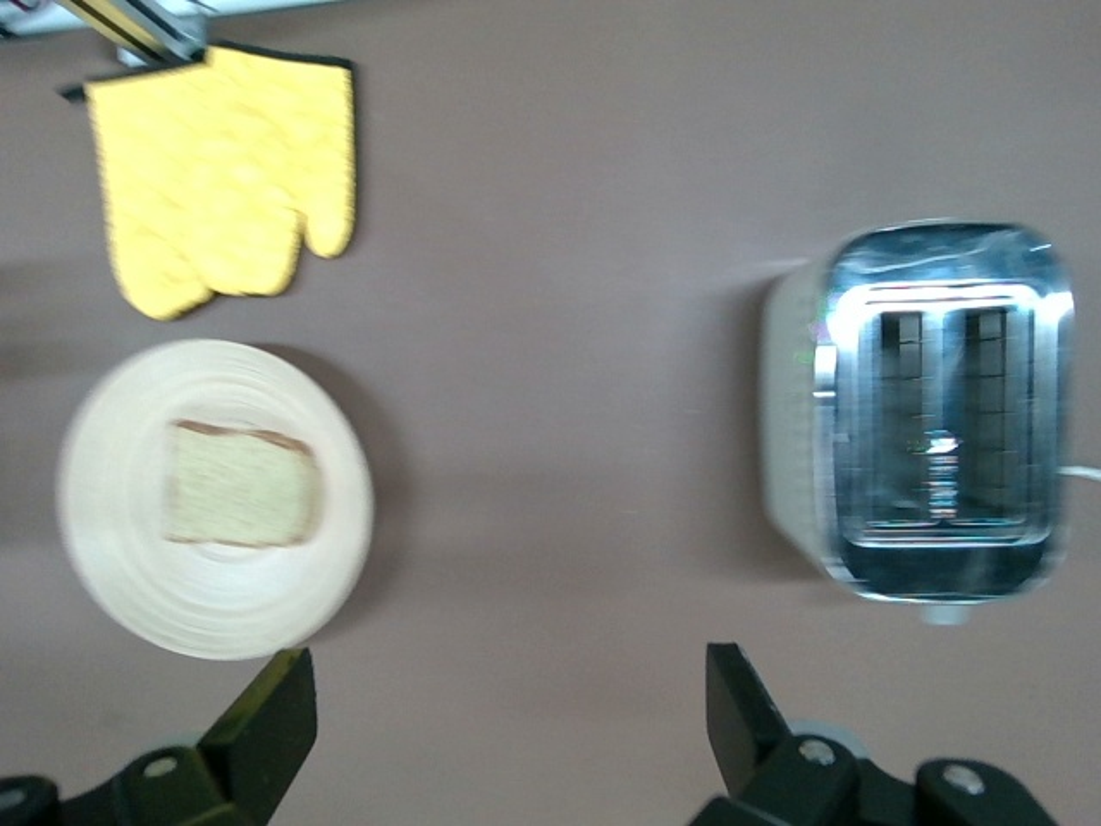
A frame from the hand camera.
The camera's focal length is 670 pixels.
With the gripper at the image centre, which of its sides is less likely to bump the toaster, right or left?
left
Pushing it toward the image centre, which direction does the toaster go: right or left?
left
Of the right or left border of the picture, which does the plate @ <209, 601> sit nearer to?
left
